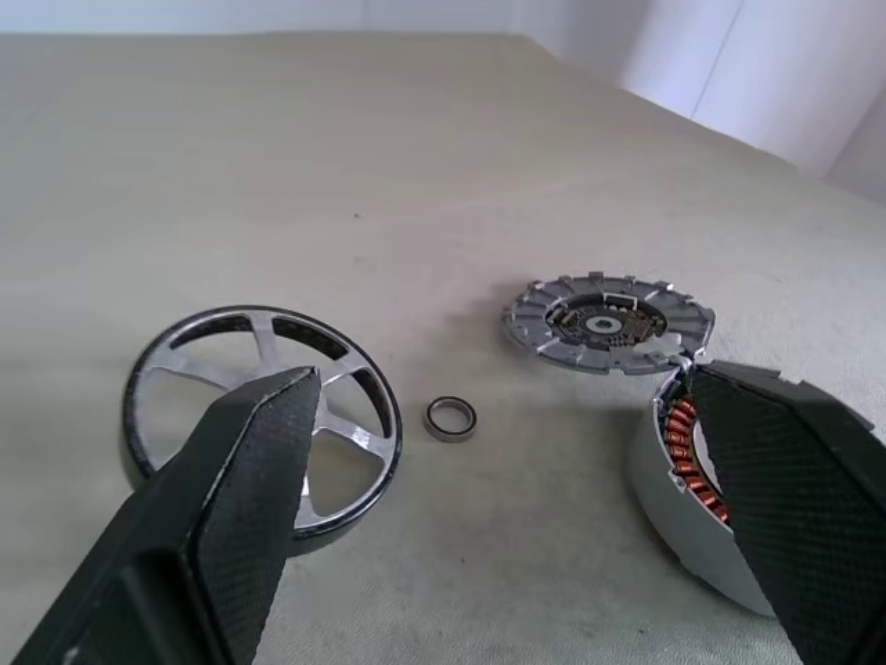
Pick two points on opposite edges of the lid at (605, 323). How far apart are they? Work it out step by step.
Physical span ≈ 8.8 cm
Opposite edges: (504, 312), (709, 335)
Span in pixels = √((709 - 504)² + (335 - 312)²) = 206 px
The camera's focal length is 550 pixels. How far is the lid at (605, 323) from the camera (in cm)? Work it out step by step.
Distance from the camera = focal length · physical span / span in pixels = 550 · 8.8 / 206 = 23.5 cm
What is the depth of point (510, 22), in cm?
84.8
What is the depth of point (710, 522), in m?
0.16
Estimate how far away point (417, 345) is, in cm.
24.1
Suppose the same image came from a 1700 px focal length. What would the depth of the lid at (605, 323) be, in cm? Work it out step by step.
Distance from the camera = focal length · physical span / span in pixels = 1700 · 8.8 / 206 = 72.6 cm
